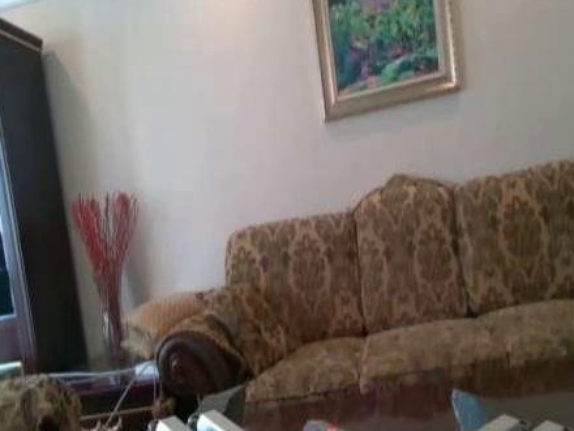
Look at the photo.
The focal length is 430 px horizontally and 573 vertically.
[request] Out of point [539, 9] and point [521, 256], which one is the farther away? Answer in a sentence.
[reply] Point [539, 9] is further.
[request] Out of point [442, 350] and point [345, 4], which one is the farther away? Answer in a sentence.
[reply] Point [345, 4] is further.
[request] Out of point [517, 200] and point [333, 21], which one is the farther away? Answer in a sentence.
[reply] Point [333, 21] is further.
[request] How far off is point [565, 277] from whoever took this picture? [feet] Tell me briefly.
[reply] 6.1 ft, roughly.
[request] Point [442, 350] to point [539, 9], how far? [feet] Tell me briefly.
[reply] Roughly 5.3 ft.
